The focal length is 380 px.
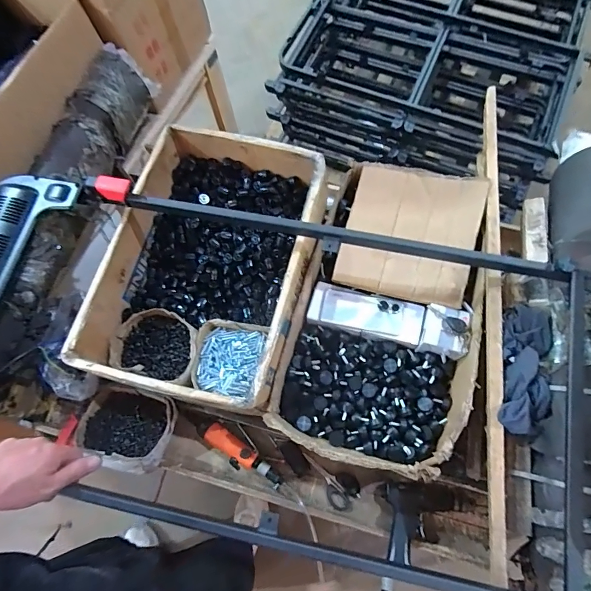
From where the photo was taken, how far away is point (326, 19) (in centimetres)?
159.3

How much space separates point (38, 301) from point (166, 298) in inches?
8.84

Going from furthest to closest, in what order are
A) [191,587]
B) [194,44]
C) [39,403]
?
[194,44]
[39,403]
[191,587]

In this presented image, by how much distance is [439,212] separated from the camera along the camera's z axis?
0.745 m

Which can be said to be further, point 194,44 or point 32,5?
point 194,44

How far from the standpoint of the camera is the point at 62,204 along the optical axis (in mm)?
699

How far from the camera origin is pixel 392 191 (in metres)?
0.776

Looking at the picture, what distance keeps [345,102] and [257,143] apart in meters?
0.801

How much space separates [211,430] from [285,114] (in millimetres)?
1255

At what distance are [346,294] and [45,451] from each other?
0.549 metres

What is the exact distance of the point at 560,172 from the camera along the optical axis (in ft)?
2.501

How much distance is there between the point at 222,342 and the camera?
763mm

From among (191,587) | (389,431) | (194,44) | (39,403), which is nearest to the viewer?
(191,587)

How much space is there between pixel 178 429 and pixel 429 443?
0.507 metres

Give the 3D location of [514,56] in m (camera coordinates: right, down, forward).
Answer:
(0.831, -0.896, 1.425)

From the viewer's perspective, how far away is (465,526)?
27.25 inches

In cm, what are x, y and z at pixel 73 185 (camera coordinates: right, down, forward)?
(-38.7, -19.0, 70.6)

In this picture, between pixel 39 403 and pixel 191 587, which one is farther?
pixel 39 403

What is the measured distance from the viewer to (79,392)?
2.499 ft

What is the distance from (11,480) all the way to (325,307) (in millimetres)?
541

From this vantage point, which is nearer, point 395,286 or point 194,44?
point 395,286

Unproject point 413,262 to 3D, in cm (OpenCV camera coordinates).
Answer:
(23.1, -6.3, 72.2)

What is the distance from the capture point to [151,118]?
1.085 meters
